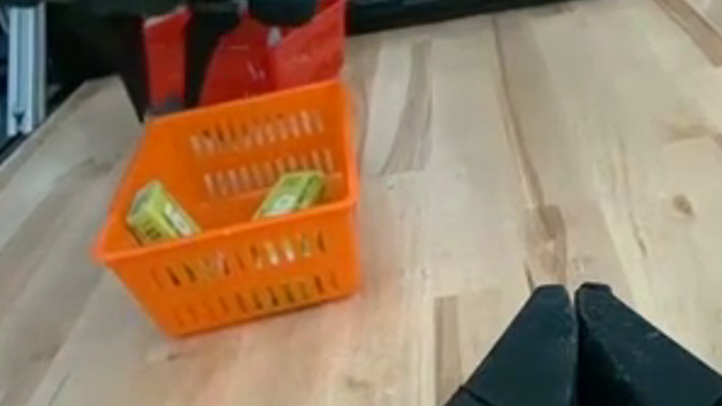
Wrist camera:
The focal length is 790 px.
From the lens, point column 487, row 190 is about 0.44 m away.
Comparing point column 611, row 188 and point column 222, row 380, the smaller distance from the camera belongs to point column 222, row 380.
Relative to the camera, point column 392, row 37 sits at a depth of 0.71 m.
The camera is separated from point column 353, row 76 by 0.64 m.
